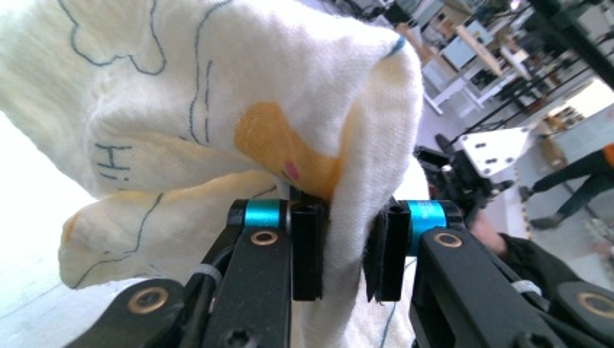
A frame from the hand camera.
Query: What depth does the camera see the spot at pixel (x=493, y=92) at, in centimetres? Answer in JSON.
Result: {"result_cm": 372.7}
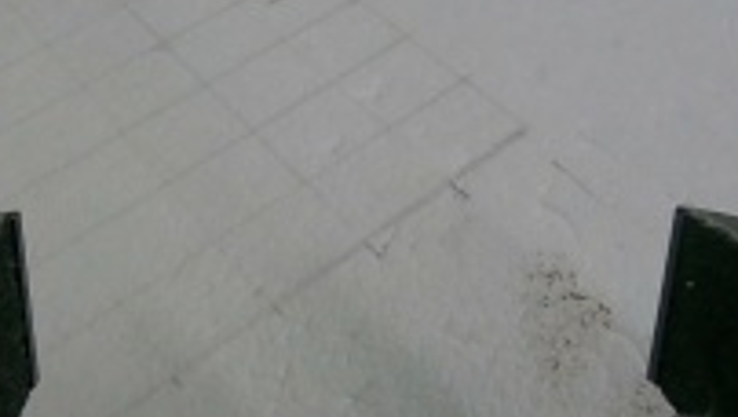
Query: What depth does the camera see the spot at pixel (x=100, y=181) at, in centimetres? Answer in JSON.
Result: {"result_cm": 17.2}
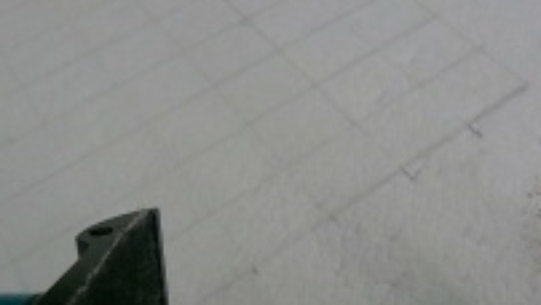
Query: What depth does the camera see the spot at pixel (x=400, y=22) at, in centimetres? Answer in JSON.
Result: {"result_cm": 18.9}
